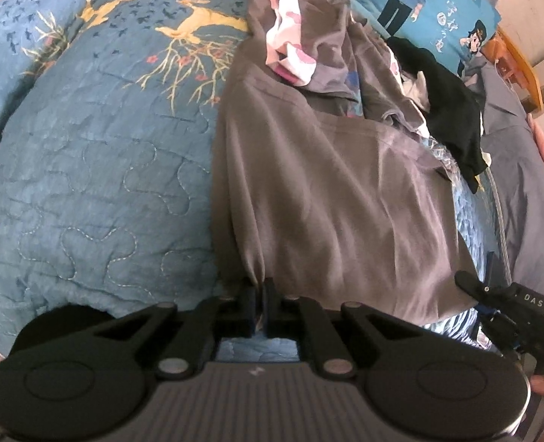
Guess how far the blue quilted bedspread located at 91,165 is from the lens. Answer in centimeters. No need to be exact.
17
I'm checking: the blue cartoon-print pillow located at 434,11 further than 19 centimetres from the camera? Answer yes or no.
Yes
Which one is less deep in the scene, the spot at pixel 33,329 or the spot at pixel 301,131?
spot at pixel 33,329
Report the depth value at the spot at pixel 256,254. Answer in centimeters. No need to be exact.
16
